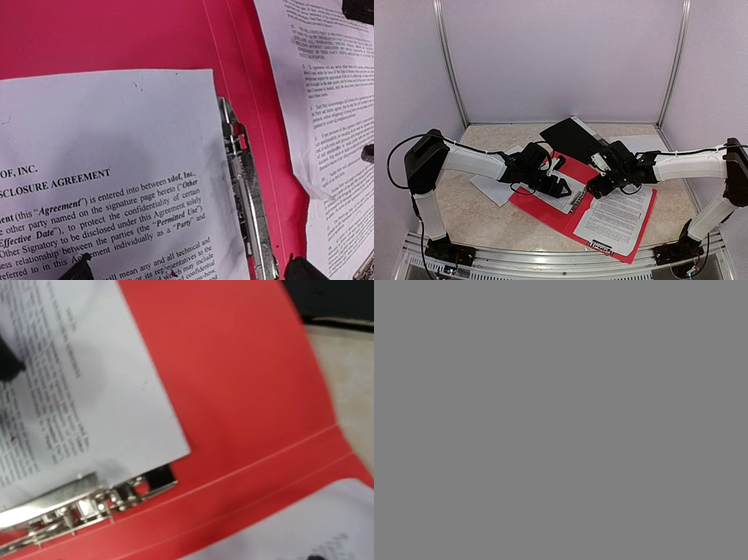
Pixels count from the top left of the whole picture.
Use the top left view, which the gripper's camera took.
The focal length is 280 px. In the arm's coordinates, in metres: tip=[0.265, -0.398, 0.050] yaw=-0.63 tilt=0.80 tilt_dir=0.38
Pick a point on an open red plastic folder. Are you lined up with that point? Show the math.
Open red plastic folder: at (92, 6)
Spot straight below the gripper: (163, 261)
Gap right in the image ≈ -0.040 m
Gap up in the image ≈ 0.119 m
Image right, in the arm's axes = (cos(yaw), sin(yaw)) = (cos(-0.63), sin(-0.63)) = (0.808, -0.589)
Image up, in the arm's axes = (-sin(yaw), cos(yaw)) = (0.589, 0.808)
Move = gap right * image right + gap up * image up = -0.040 * (0.808, -0.589) + 0.119 * (0.589, 0.808) = (0.038, 0.120) m
New position = tip + move = (0.265, -0.398) + (0.038, 0.120) = (0.303, -0.278) m
Length of the move = sqrt(0.038^2 + 0.120^2) = 0.126 m
Lined up (within 0.02 m)? 0.126 >= 0.02, so no
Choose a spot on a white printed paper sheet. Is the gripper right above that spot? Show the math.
White printed paper sheet: at (76, 153)
Spot straight below the gripper: (163, 261)
Gap right in the image ≈ -0.039 m
Gap up in the image ≈ 0.046 m
Image right, in the arm's axes = (cos(yaw), sin(yaw)) = (cos(-0.63), sin(-0.63)) = (0.808, -0.589)
Image up, in the arm's axes = (-sin(yaw), cos(yaw)) = (0.589, 0.808)
Move = gap right * image right + gap up * image up = -0.039 * (0.808, -0.589) + 0.046 * (0.589, 0.808) = (-0.004, 0.060) m
New position = tip + move = (0.265, -0.398) + (-0.004, 0.060) = (0.261, -0.338) m
Length of the move = sqrt((-0.004)^2 + 0.060^2) = 0.060 m
Lined up (within 0.02 m)? 0.060 >= 0.02, so no
